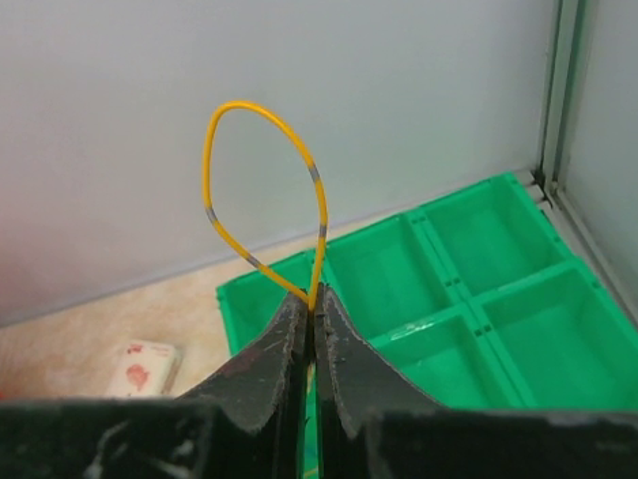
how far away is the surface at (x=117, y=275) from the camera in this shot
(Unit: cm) The camera sees the surface at (x=117, y=275) at a depth of 75 cm.
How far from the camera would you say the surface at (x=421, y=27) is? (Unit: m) Along the camera's viewing axis, the surface at (x=421, y=27) is 0.53 m out.
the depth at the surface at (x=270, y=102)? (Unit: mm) In camera coordinates, the surface at (x=270, y=102) has a depth of 568 mm.
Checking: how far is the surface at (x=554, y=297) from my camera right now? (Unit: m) The surface at (x=554, y=297) lies at roughly 0.56 m from the camera.
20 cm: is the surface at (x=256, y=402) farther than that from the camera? Nope
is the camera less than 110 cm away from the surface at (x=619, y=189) Yep
